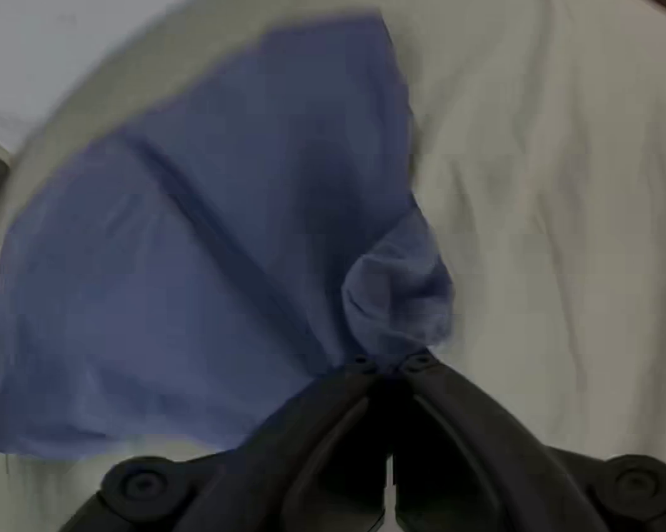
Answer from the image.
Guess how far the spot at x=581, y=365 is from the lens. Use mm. Roughly 142 millimetres
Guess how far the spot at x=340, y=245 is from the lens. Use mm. Roughly 221 millimetres
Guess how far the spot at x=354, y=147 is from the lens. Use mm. Roughly 239 millimetres
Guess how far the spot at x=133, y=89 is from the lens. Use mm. Roughly 463 millimetres
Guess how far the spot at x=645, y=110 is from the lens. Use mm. Roughly 156 millimetres
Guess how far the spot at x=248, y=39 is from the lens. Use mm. Roughly 366 millimetres
